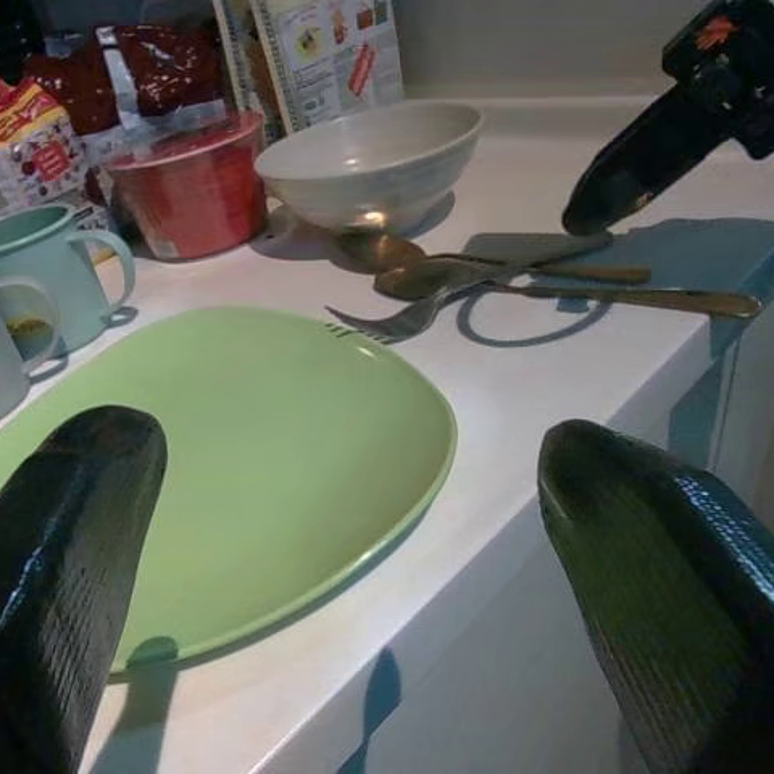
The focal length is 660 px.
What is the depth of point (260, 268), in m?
0.47
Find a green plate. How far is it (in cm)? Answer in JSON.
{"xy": [313, 442], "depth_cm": 29.0}
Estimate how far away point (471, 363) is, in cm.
31.3
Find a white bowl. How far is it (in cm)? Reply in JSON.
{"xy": [389, 181], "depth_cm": 39.4}
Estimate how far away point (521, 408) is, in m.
0.28
